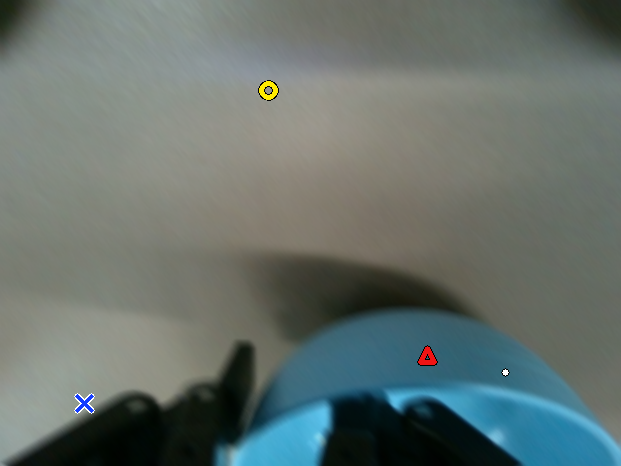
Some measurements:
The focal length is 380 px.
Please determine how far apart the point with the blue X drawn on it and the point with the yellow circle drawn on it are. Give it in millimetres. 233
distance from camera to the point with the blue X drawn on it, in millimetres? 237
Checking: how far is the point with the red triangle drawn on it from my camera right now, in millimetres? 109
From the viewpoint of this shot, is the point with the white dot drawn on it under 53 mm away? no
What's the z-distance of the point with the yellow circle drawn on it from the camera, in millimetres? 120
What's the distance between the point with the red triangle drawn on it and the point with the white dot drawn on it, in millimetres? 22
